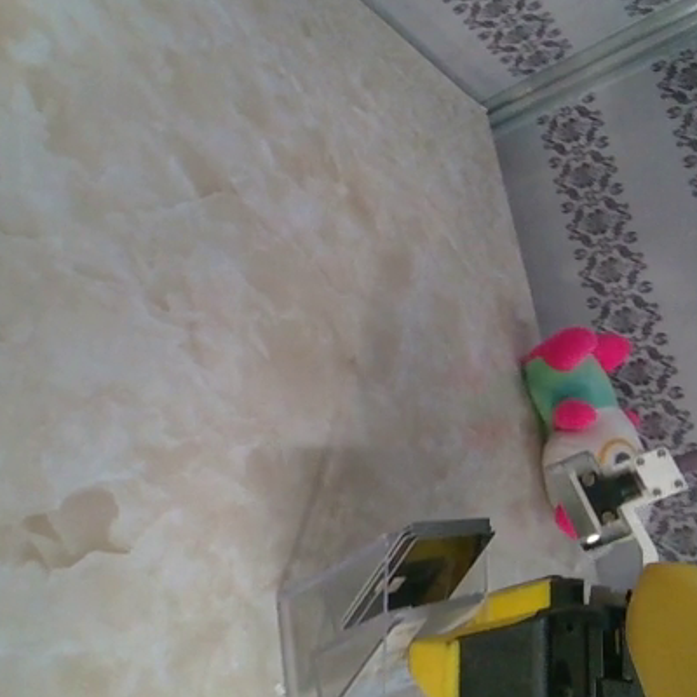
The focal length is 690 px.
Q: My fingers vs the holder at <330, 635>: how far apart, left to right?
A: Compared with the fingertips, the holder at <330, 635> sits off to the side by 2.0 centimeters to the right.
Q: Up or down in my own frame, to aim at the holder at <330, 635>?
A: To aim directly at the holder at <330, 635>, the end effector must shift, in its own camera frame, down.
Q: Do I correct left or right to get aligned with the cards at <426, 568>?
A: For alignment with the cards at <426, 568>, the direction of travel is right.
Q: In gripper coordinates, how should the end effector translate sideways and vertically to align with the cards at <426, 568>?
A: To center the cards at <426, 568> on the tool axis, the gripper moves 6.7 centimeters to the right and 17.0 centimeters down.
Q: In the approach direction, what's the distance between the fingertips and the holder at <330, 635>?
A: The axial distance from the jaws to the holder at <330, 635> is 15.6 centimeters.
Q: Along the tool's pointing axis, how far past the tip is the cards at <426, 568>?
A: Counting only the direction the gripper points, the cards at <426, 568> are ahead of the jaw tips by 18.0 centimeters.
